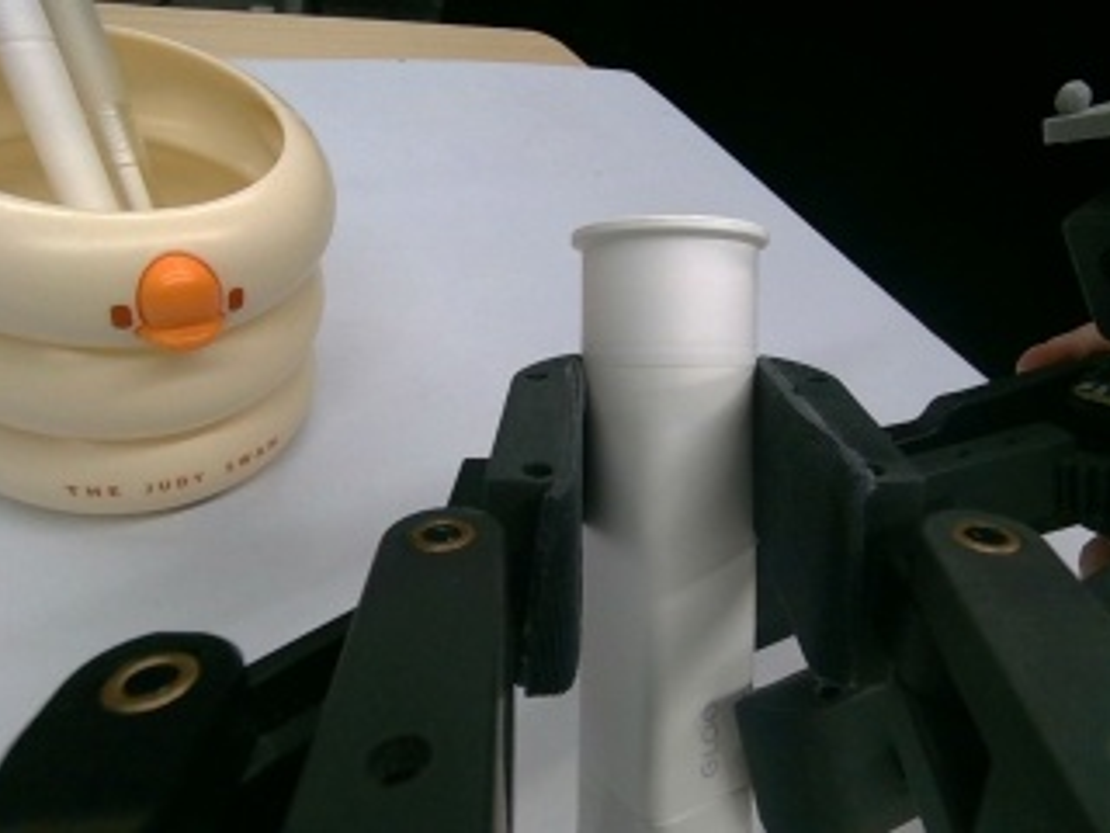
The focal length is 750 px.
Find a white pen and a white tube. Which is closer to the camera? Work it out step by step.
White pen: pixel (32, 64), depth ≈ 17.3 cm
White tube: pixel (664, 265), depth ≈ 9.5 cm
Compare the depths: 9.5 < 17.3
Closer: white tube
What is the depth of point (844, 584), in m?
0.08
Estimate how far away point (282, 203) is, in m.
0.17
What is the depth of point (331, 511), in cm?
23.3
